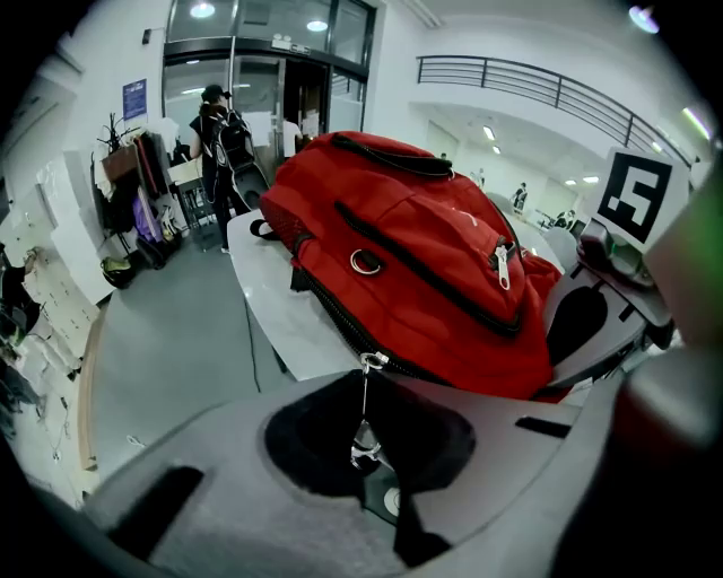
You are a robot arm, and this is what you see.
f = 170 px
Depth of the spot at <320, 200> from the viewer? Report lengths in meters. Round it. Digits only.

0.16

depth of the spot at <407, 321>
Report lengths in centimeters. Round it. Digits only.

13

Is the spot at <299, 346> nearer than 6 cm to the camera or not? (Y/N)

N.

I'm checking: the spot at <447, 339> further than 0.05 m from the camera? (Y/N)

Y.

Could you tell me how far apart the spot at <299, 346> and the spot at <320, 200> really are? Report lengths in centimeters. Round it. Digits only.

14

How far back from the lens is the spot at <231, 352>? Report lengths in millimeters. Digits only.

829

